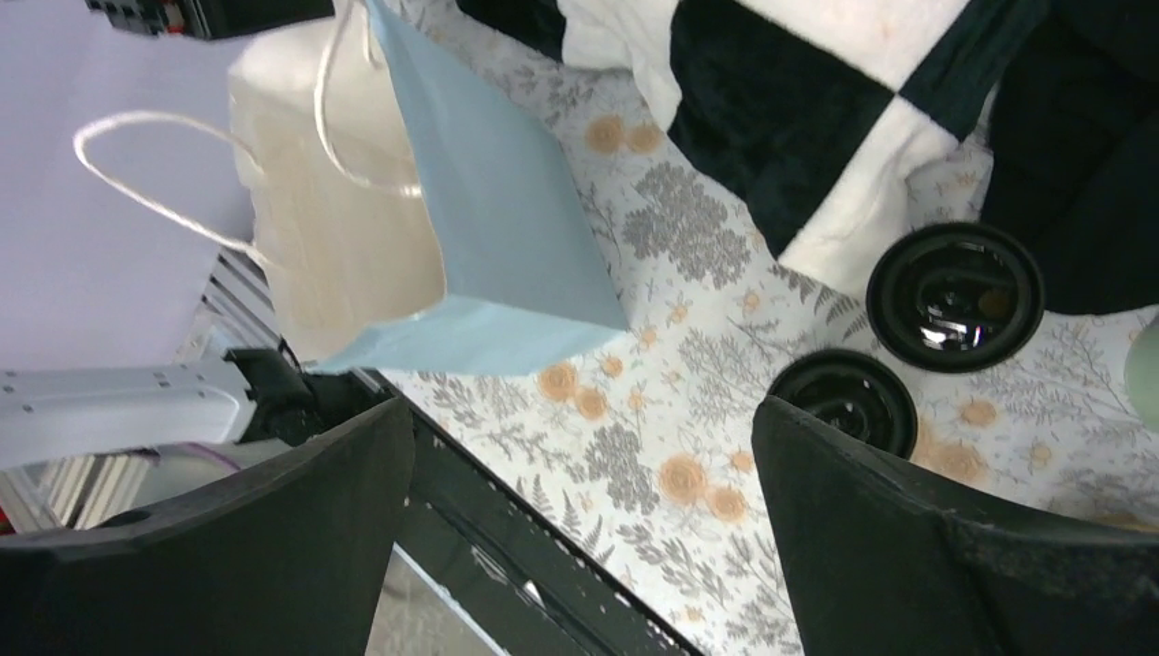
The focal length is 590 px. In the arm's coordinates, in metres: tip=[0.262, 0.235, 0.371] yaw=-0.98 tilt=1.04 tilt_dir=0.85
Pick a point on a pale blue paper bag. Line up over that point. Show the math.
Pale blue paper bag: at (529, 310)
Going straight down, the gripper lands at: (771, 401)
Error right in the image ≈ -0.122 m
Error up in the image ≈ 0.058 m
Image right, in the arm's axes = (cos(yaw), sin(yaw)) = (cos(-0.98), sin(-0.98)) = (0.557, -0.830)
Image up, in the arm's axes = (-sin(yaw), cos(yaw)) = (0.830, 0.557)
Move = error right × image right + error up × image up = -0.122 × (0.557, -0.830) + 0.058 × (0.830, 0.557) = (-0.020, 0.134) m
Target = tip + move = (0.262, 0.235) + (-0.020, 0.134) = (0.242, 0.369) m
Length of the move = √((-0.020)² + 0.134²) = 0.135 m
Lined up already (within 0.02 m)? 0.135 ≥ 0.02, so no
